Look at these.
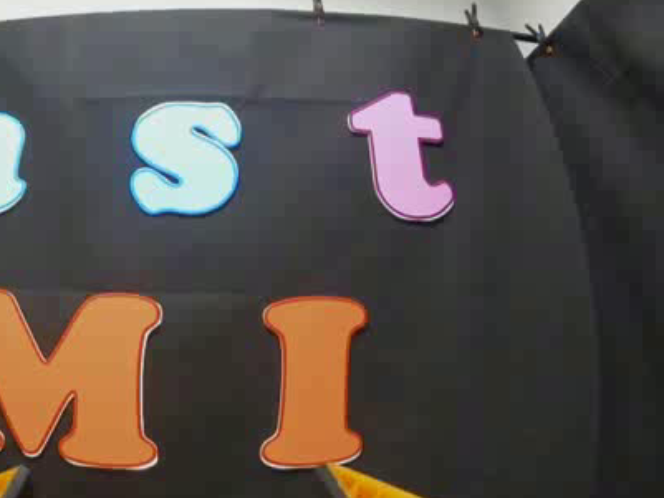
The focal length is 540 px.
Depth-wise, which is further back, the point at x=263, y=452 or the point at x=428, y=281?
point at x=428, y=281

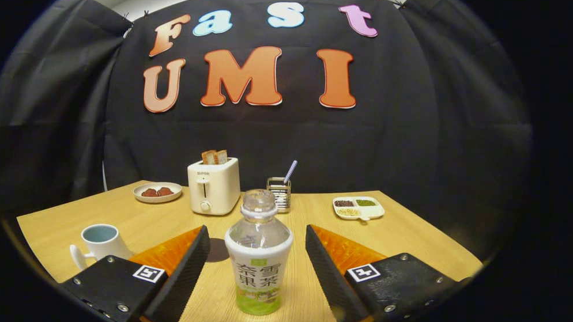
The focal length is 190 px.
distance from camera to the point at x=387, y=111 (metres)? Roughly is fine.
0.66

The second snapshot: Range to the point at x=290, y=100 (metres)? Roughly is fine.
0.66

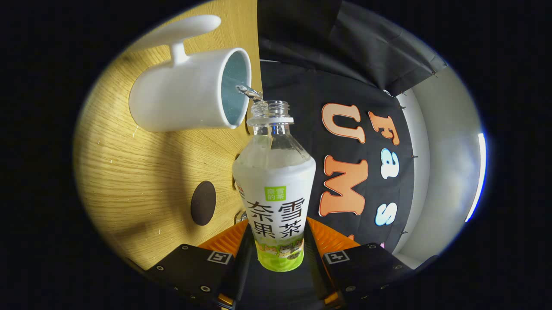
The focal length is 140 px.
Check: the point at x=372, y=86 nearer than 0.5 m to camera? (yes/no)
no

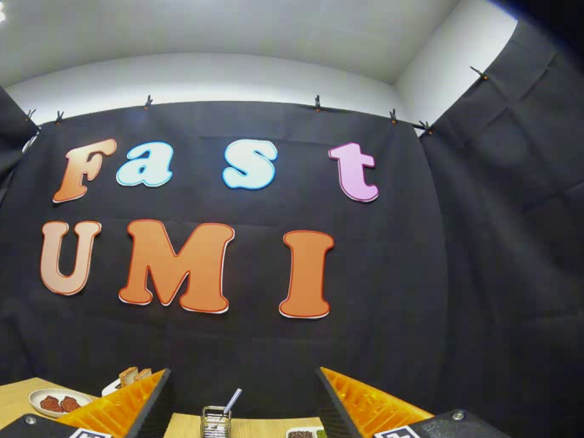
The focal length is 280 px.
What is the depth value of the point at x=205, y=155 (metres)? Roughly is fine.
0.91

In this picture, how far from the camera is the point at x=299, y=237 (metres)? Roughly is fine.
0.81

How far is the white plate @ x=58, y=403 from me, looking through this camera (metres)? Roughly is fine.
0.36

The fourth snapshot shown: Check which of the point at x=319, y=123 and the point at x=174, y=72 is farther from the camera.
point at x=174, y=72

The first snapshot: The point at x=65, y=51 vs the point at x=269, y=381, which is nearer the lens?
point at x=269, y=381

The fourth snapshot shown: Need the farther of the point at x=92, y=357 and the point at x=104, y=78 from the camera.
point at x=104, y=78

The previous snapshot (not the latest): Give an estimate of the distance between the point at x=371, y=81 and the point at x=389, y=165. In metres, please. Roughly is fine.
0.84

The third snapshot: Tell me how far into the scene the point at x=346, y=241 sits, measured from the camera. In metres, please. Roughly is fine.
0.08

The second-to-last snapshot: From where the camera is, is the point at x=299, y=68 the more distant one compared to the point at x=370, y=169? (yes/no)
yes

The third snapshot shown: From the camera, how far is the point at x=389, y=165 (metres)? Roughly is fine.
0.73

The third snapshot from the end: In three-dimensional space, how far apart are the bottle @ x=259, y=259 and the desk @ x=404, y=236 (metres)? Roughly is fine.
0.37

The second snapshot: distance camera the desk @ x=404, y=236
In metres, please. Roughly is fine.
0.34

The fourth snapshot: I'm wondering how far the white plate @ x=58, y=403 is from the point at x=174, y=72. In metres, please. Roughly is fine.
1.93

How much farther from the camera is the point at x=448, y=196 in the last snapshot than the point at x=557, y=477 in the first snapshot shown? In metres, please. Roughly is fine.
0.19

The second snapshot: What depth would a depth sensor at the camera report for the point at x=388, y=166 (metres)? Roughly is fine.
0.69

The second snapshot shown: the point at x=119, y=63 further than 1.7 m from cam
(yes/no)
no

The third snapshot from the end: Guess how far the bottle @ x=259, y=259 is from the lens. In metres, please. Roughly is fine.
0.14

